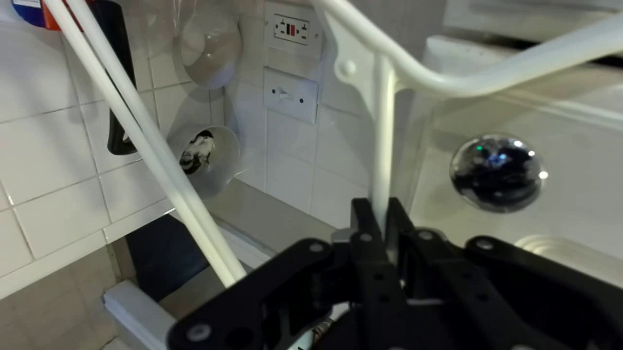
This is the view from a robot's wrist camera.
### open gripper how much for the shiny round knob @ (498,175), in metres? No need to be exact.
0.03 metres

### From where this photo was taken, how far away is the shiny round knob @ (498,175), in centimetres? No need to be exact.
13 centimetres

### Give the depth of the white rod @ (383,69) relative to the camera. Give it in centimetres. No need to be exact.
14 centimetres

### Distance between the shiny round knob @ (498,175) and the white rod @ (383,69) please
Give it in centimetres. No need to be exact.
6 centimetres

